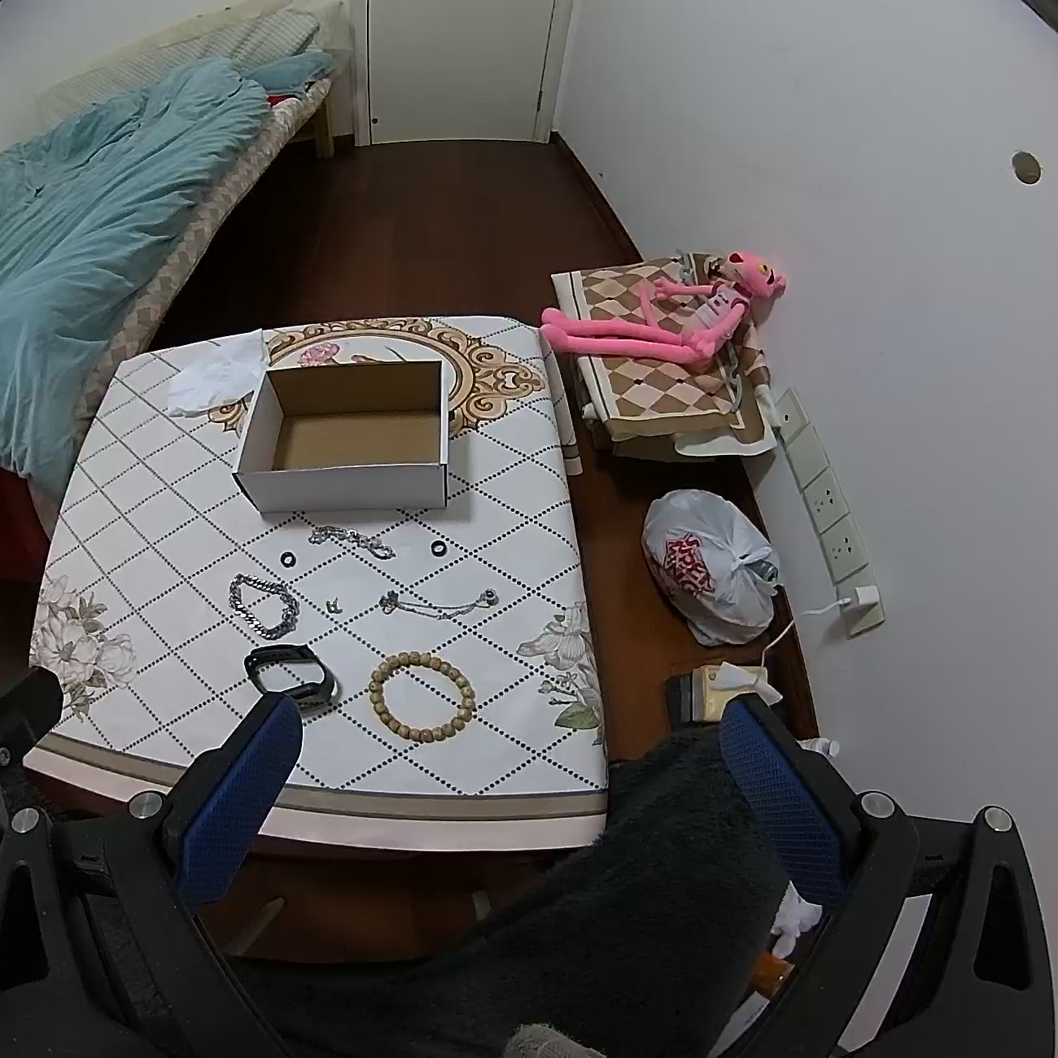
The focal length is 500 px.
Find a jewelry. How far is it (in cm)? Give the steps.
Position in the image: (394, 662)
Edge pixels: (384, 660), (457, 732)
Apparent size = sqrt((457 - 384)**2 + (732 - 660)**2) = 103 px
Actual size ~ 7.9 cm
Distance = focal length * actual size / apparent size = 500 * 7.9 / 103 = 38.3 cm
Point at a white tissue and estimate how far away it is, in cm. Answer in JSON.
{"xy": [227, 373], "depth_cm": 47.9}
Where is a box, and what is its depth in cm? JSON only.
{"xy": [331, 435], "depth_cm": 46.3}
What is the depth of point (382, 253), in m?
1.291
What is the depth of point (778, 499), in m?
0.848
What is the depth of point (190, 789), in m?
0.068
